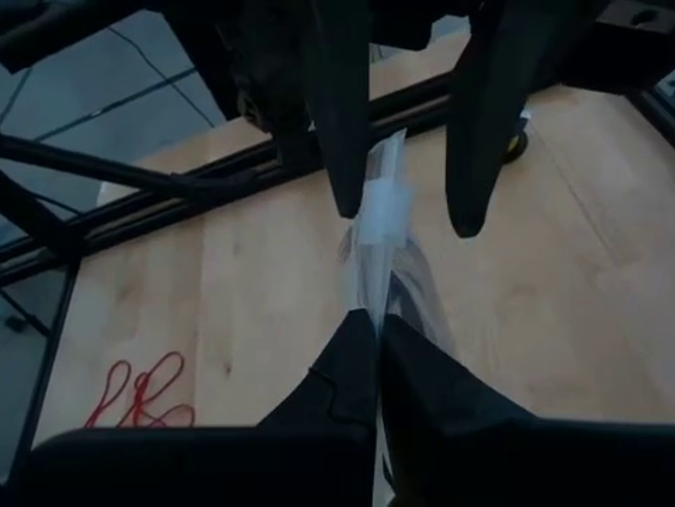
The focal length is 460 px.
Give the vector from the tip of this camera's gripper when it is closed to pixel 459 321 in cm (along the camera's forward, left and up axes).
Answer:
(30.4, -10.1, -4.3)

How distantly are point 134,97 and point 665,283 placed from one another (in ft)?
8.96

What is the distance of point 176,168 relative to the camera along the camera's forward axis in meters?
0.70

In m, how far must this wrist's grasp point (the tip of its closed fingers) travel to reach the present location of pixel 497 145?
0.06

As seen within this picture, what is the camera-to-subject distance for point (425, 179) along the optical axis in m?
0.53

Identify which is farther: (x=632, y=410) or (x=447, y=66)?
(x=447, y=66)

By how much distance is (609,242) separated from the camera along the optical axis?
41.1 centimetres

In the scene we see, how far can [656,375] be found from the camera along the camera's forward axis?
340 millimetres

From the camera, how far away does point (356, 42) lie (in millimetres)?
116

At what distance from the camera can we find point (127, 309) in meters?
0.56

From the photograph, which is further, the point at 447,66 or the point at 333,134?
the point at 447,66

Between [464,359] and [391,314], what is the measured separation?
0.32 metres

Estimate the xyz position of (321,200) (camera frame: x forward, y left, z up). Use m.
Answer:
(0.560, 0.020, 0.064)

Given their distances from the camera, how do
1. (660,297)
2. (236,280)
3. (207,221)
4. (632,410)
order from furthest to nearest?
1. (207,221)
2. (236,280)
3. (660,297)
4. (632,410)

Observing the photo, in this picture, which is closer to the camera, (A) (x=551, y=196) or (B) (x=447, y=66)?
(A) (x=551, y=196)

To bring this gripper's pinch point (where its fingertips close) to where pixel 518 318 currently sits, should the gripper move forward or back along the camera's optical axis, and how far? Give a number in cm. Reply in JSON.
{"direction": "forward", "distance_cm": 28.8}

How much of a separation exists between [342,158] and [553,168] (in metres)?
0.43

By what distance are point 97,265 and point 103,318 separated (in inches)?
4.02

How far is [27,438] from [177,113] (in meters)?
2.11

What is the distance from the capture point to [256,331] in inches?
18.82

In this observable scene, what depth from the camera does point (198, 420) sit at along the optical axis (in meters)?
0.44

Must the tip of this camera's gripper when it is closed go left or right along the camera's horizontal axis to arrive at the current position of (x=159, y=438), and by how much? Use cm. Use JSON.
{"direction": "left", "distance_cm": 2.2}

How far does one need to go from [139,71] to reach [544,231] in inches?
116.96

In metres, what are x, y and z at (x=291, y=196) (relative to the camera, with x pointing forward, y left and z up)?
(0.581, 0.058, 0.072)

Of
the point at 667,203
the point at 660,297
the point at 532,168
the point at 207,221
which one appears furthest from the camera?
the point at 207,221

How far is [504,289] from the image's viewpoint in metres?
0.42

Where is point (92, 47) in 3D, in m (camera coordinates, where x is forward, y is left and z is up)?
(3.333, 1.828, 1.533)
